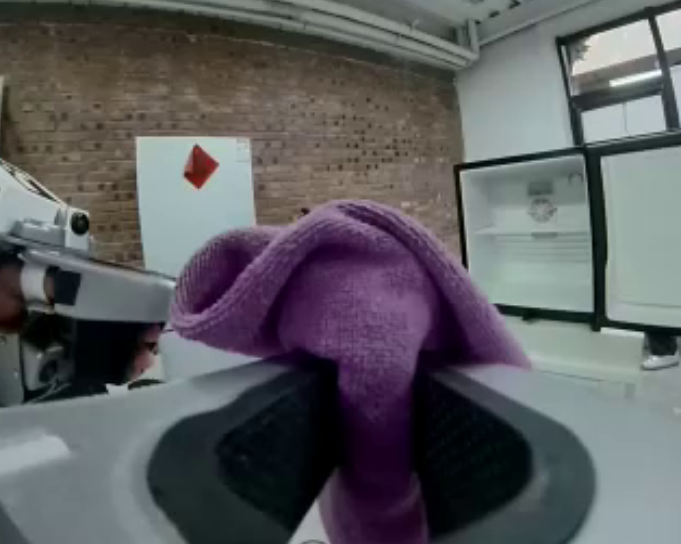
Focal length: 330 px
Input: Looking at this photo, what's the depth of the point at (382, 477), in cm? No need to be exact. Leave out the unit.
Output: 11
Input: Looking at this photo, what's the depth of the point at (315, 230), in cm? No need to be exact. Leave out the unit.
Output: 10
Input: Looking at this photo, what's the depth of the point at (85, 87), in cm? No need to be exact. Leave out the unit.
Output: 138
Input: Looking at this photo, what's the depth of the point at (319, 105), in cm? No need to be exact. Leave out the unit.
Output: 215
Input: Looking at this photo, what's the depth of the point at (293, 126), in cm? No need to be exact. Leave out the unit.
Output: 208
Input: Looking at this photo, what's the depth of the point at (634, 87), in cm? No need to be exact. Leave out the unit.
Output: 174
